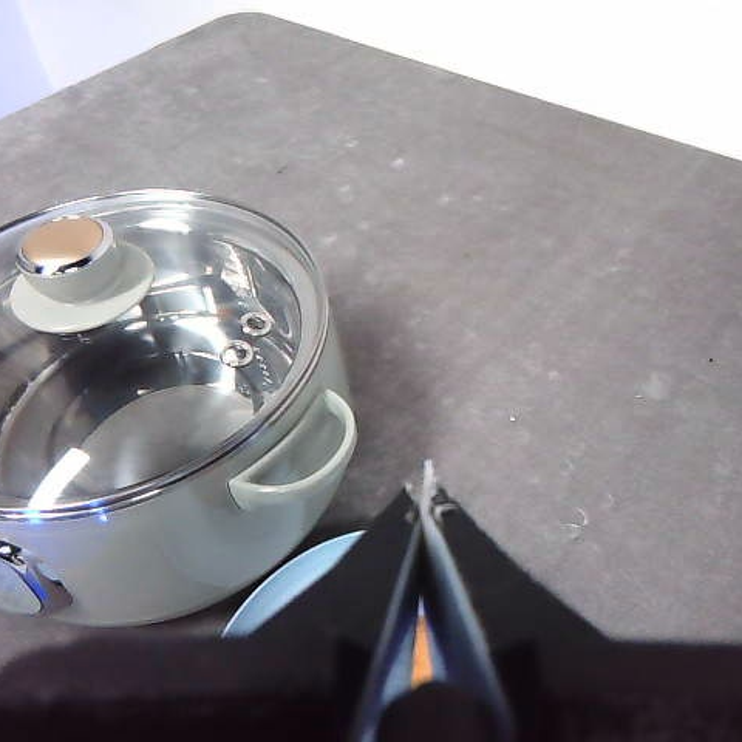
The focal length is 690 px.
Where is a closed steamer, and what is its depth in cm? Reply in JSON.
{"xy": [149, 509], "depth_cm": 30.8}
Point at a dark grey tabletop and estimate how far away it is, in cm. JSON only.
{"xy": [614, 279], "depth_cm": 59.9}
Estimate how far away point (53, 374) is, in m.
0.453
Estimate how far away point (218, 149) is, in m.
0.747
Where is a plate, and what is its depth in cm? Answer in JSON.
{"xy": [282, 585], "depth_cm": 40.1}
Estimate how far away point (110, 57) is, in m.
1.272
